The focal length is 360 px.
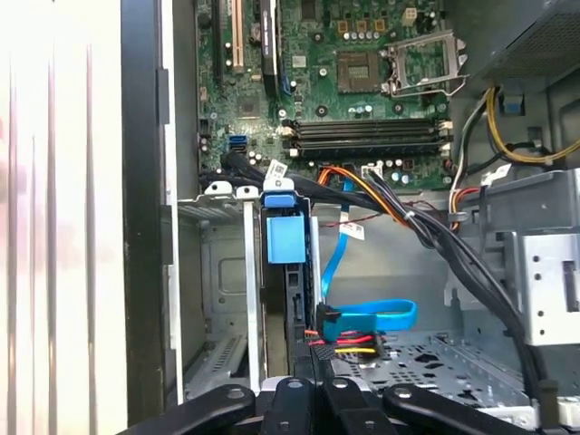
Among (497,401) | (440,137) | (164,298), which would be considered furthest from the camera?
(440,137)

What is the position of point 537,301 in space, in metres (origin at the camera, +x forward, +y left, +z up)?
(0.198, -0.139, -0.044)

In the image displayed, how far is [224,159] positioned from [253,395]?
234 millimetres

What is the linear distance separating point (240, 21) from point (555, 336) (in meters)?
0.358

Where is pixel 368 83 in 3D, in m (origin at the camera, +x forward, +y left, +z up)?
(0.352, -0.079, 0.137)

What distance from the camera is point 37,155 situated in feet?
1.212

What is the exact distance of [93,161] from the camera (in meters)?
0.370

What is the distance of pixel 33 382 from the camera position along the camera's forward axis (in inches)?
13.92

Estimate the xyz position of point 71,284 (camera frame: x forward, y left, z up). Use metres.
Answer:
(0.361, 0.221, -0.062)

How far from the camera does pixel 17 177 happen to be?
1.205 feet

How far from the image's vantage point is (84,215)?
366 millimetres

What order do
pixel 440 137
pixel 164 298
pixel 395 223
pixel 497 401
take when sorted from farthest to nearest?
pixel 395 223
pixel 440 137
pixel 497 401
pixel 164 298

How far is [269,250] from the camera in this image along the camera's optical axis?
20.3cm

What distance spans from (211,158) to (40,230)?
0.194 m

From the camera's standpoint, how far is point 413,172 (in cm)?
34.9

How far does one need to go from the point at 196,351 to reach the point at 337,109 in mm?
257

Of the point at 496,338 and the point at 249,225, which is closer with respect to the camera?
the point at 249,225

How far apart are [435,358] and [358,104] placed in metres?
0.244

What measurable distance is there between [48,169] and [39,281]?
11.6 centimetres

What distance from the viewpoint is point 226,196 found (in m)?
0.215

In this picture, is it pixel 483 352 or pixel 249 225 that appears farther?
pixel 483 352

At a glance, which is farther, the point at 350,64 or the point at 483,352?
the point at 350,64

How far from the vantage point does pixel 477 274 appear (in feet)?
0.819
